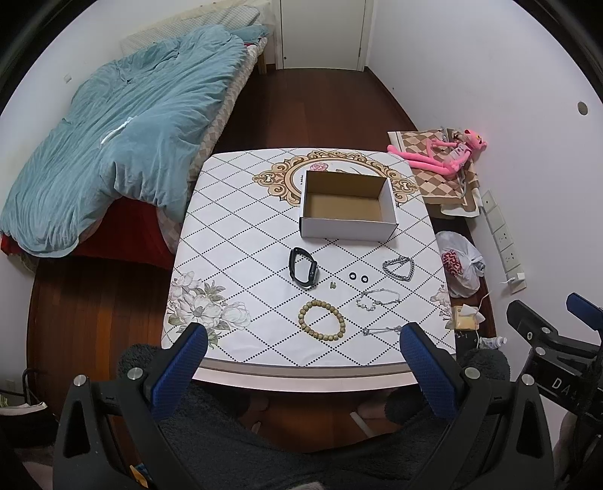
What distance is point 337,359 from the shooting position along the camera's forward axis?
0.36 meters

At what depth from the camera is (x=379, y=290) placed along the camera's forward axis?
415mm

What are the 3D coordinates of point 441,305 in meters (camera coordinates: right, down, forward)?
(0.277, 0.099, 0.398)

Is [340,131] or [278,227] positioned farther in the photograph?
[340,131]

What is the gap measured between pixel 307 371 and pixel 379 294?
0.19 m

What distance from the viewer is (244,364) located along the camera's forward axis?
35.7cm

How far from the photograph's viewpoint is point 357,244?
0.46m

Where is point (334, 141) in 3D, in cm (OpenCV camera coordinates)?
(19.0, -68.9, 126.9)

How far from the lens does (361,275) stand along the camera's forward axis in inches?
16.86

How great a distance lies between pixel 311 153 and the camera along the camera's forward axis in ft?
1.87

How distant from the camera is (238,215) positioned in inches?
19.04

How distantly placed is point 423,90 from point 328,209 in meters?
1.29

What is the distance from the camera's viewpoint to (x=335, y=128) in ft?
4.36

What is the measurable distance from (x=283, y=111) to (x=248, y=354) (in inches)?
63.16

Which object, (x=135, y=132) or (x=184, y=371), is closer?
(x=184, y=371)

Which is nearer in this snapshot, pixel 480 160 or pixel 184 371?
pixel 184 371

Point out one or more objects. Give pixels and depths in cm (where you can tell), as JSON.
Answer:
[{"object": "pink plush toy", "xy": [446, 152], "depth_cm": 88.5}, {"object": "heavy silver chain", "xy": [397, 267]}, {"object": "black smart band", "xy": [303, 268]}, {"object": "table", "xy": [234, 210], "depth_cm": 48.9}, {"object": "wooden bead bracelet", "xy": [322, 320]}, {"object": "thin silver bracelet", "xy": [378, 299]}]

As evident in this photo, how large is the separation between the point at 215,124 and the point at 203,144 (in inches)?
4.81
